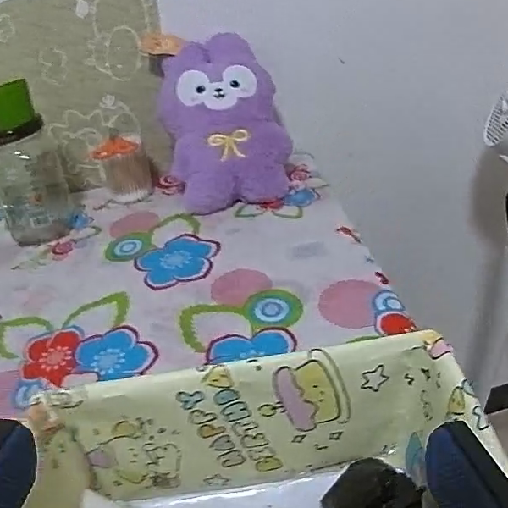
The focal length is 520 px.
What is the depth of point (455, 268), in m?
0.842
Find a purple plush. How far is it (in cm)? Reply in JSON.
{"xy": [231, 144], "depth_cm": 54.8}
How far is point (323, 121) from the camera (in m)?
0.683
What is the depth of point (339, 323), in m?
0.391
